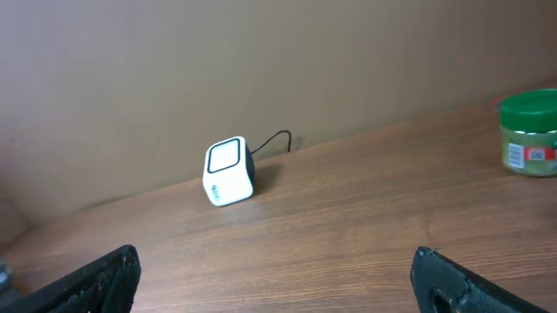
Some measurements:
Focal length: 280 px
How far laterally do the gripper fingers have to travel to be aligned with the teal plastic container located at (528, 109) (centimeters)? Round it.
right 28 centimeters
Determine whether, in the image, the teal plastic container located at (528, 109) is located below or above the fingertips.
above
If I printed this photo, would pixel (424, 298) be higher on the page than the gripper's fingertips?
no
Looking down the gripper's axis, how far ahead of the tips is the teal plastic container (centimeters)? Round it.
23 centimeters
